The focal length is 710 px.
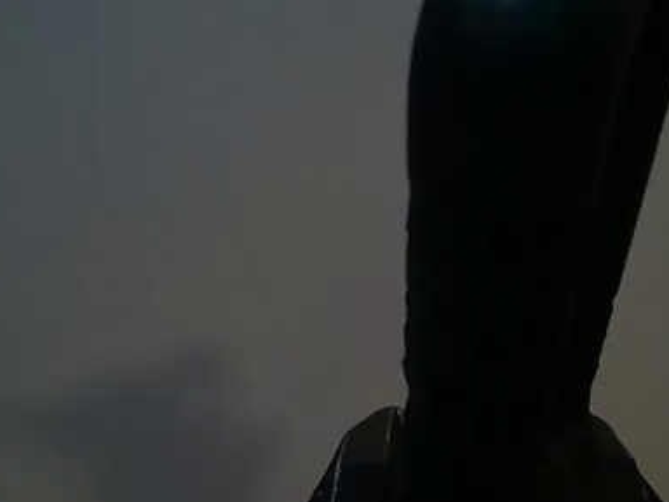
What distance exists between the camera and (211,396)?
0.320 meters

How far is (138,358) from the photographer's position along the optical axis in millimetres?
311

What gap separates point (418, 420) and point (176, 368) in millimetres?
262

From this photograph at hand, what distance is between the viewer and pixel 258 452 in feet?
1.110

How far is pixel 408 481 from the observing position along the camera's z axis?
67 millimetres

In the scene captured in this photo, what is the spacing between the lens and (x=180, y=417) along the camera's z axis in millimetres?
330

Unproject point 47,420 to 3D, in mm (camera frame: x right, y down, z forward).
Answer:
(-133, 80, 342)

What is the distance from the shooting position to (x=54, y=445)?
35.3cm

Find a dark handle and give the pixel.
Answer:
[525, 147]

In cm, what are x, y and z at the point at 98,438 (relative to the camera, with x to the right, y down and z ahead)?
(-11.1, 8.9, 34.5)

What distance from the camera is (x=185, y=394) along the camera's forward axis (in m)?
0.321

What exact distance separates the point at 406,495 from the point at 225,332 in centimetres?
23.5

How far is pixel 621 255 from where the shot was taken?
2.39 inches
